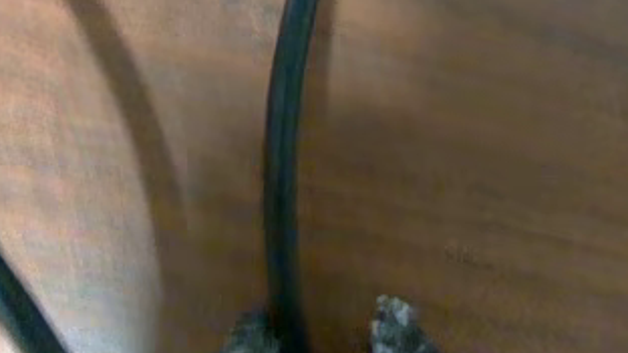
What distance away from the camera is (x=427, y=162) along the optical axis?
4.05 inches

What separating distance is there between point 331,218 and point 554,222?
3.5 cm

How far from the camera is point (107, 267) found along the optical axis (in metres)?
0.10

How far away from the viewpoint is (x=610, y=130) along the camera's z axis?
10.4 cm

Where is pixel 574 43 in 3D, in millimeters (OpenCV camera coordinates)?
(42, -21, 104)

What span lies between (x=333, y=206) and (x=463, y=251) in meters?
0.02

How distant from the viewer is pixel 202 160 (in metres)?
0.10

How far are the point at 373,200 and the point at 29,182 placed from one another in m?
0.05

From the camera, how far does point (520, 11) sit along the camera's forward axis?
0.10m

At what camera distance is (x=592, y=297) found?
103 millimetres

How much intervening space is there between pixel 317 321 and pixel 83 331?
3.6 cm

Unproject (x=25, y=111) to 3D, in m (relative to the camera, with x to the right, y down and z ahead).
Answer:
(-0.045, -0.010, 0.102)

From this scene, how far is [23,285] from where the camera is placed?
0.10 m

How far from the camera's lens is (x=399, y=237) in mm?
103

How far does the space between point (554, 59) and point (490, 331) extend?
0.144ft

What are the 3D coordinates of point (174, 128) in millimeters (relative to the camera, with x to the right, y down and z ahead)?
(-22, -8, 102)

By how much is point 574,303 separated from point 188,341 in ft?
0.20

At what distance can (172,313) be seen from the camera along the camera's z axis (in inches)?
3.99
